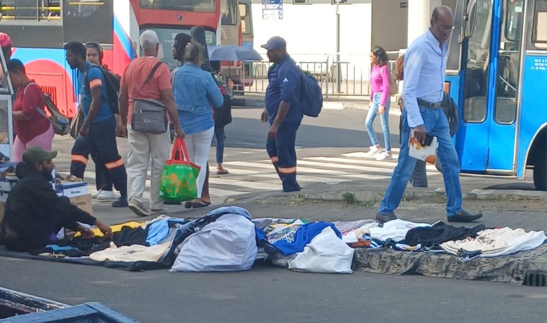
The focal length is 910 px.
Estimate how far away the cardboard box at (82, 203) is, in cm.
889.8
